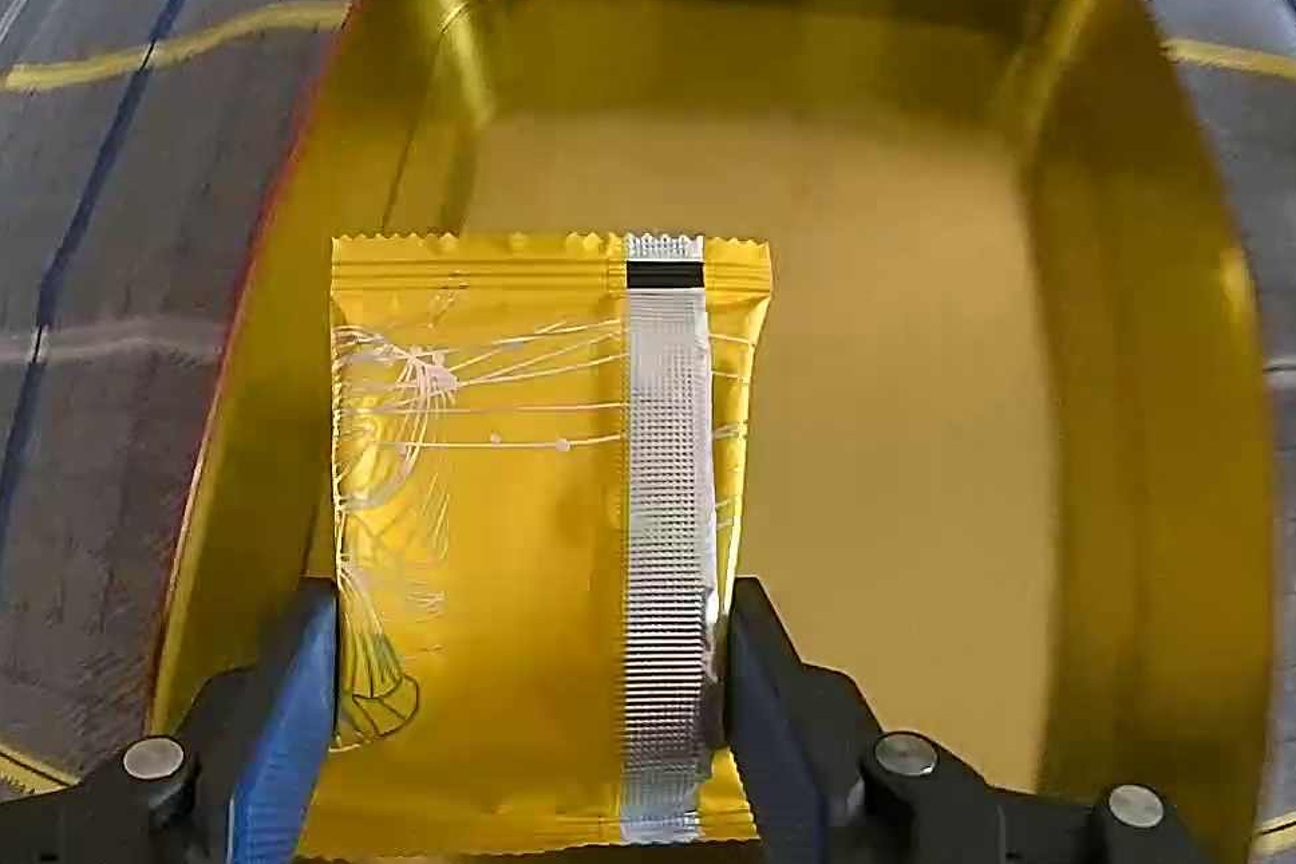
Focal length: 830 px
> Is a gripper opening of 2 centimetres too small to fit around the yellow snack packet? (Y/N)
Y.
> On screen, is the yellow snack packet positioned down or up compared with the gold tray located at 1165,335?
Down.
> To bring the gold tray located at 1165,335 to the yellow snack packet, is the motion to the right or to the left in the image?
Left.
